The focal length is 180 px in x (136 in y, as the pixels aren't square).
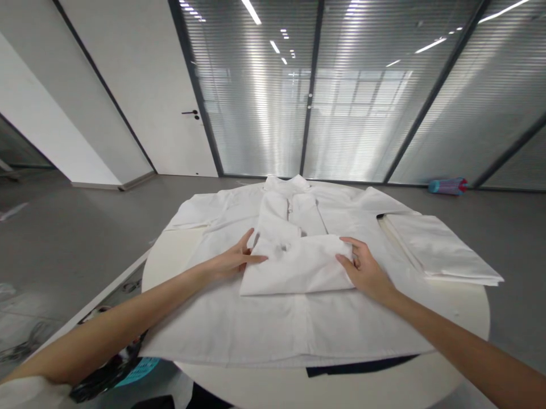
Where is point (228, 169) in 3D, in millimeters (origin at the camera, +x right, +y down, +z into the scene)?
(-803, -851, 3366)

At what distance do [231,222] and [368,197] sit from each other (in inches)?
19.65

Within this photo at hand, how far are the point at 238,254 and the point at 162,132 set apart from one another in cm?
247.5

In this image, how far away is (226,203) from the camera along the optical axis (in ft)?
2.12

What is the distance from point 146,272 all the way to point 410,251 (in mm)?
616

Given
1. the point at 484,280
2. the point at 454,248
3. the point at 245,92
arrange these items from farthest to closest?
the point at 245,92
the point at 454,248
the point at 484,280

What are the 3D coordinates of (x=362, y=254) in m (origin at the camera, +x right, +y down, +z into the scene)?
(0.159, 0.117, 0.309)

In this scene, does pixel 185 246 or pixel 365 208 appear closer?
pixel 185 246

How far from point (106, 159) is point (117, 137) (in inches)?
14.15

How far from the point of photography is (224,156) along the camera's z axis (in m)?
3.28

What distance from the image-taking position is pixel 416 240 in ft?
1.38

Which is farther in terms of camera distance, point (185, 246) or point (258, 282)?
point (185, 246)

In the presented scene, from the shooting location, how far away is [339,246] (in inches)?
14.29

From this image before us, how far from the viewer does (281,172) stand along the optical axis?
19.568 feet

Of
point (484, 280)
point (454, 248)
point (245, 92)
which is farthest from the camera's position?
point (245, 92)

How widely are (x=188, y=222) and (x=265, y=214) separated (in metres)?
0.24

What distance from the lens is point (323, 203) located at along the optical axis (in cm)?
62.0

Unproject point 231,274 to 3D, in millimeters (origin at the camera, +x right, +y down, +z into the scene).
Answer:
(-82, 189, 370)

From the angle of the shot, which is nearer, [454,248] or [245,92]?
[454,248]

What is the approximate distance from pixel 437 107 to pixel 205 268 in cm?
365.9

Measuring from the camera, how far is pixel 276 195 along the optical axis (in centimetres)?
63.0

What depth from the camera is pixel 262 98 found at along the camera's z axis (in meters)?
3.20

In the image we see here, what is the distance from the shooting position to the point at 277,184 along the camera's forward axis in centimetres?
73.5
